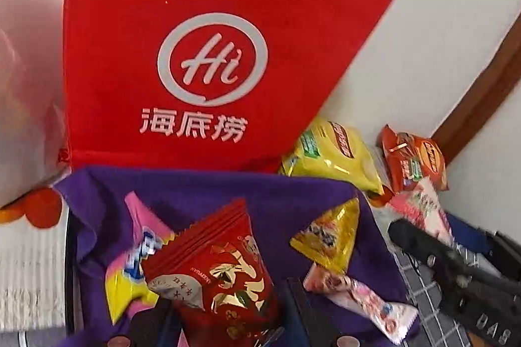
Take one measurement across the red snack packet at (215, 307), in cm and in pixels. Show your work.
Physical size: about 3.5 cm
Opposite edges: (182, 323), (271, 281)
Size in the image = sqrt((271 - 182)^2 + (323 - 281)^2) = 98 px
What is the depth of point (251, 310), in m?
0.101
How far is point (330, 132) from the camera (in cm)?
40.6
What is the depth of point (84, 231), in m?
0.234
